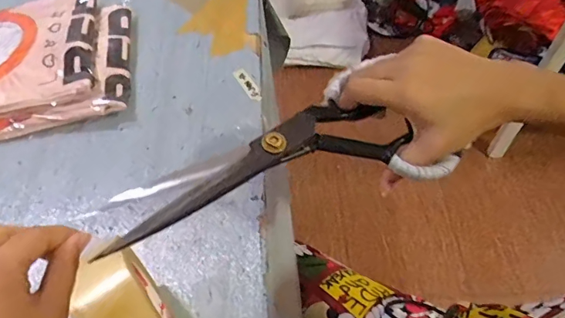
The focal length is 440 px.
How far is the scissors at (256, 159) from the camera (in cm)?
32.3
